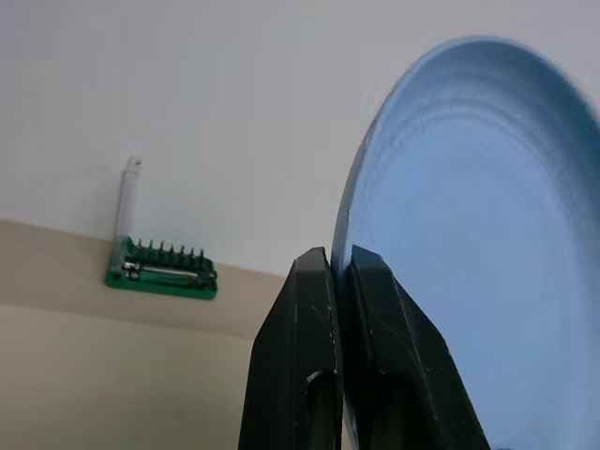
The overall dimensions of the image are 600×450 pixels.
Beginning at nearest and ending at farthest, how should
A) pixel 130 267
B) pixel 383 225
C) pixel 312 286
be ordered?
pixel 312 286 → pixel 383 225 → pixel 130 267

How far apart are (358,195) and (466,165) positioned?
8.0 centimetres

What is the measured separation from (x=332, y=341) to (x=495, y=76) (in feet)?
0.461

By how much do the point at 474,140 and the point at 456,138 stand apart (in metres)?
0.013

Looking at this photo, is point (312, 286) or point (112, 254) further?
point (112, 254)

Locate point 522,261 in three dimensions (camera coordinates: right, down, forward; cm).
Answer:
(9.9, 1.5, 16.4)

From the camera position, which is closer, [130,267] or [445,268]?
[445,268]

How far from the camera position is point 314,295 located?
7.1cm

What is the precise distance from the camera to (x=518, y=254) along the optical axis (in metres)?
0.162

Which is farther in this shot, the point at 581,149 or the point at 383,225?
the point at 581,149

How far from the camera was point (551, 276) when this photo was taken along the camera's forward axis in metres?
0.174

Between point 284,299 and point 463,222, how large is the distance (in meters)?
0.099

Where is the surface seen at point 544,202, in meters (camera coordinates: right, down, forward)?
(0.117, -0.012, 0.176)

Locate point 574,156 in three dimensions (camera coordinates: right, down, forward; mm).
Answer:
(134, -35, 179)

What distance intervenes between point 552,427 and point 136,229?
564 mm

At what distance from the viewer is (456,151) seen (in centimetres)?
14.4

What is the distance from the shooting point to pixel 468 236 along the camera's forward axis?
144mm

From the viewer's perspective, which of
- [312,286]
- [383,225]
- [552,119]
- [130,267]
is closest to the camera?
[312,286]

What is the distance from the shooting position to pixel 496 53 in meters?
0.144

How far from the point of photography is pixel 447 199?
0.140m

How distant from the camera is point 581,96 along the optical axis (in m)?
0.166

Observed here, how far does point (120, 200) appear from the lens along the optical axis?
21.43 inches

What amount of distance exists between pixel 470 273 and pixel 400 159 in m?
0.054
